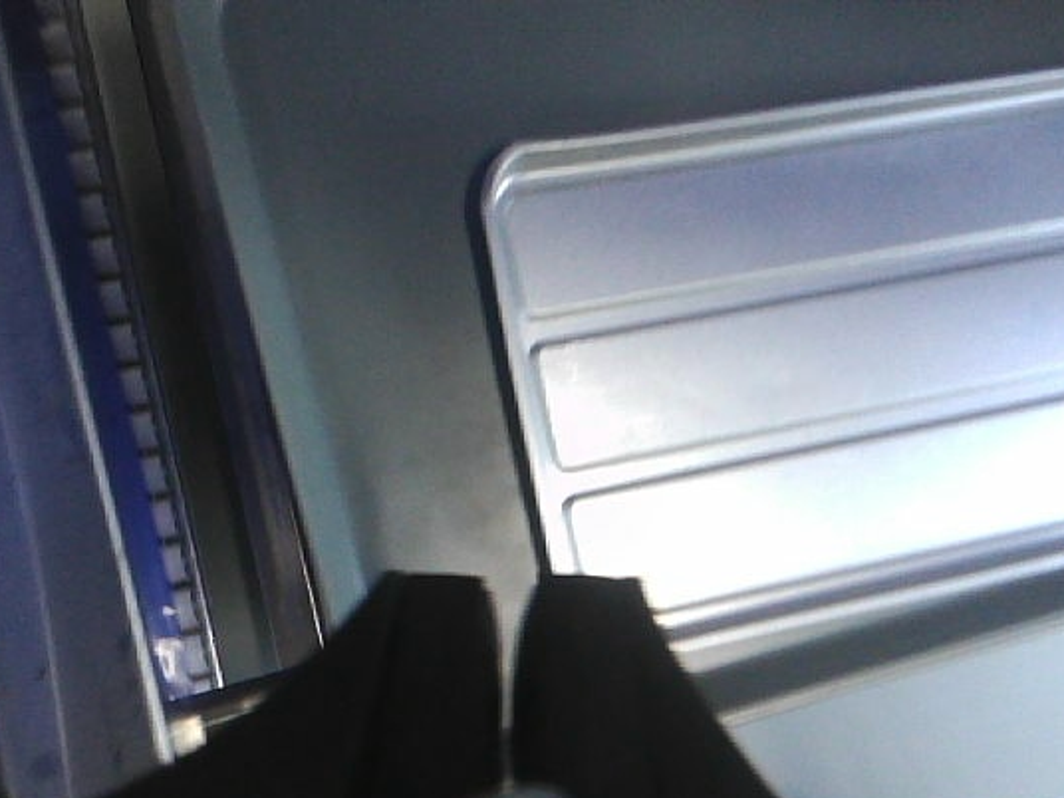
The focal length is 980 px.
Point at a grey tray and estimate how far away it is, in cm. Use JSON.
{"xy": [828, 346], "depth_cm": 28.6}
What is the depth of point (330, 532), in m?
0.25
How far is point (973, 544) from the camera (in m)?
0.28
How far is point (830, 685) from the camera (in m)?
0.26
